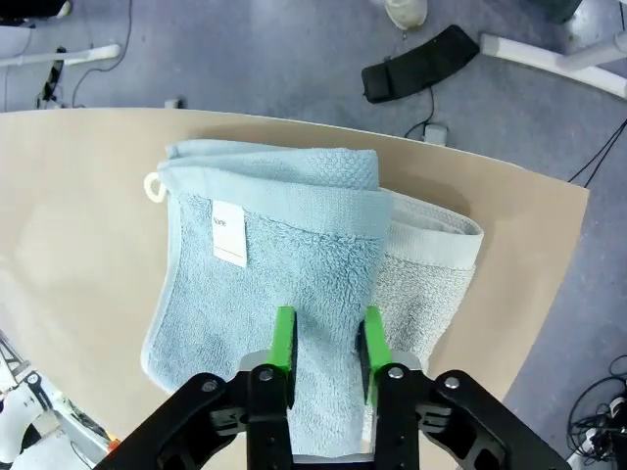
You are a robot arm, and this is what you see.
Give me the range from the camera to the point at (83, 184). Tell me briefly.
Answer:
I'd estimate 31.3 cm.
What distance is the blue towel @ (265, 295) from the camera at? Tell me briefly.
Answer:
That's 18.5 cm.
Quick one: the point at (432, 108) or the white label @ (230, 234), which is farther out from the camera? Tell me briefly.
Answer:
That's the point at (432, 108).
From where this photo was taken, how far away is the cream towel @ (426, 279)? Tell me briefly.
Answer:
Its depth is about 17.8 cm.
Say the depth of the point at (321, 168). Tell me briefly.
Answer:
The depth is 15.8 cm.
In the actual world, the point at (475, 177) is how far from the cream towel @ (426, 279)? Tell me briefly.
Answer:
It comes to 6.5 cm.
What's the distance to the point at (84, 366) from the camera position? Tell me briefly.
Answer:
I'd estimate 47.5 cm.
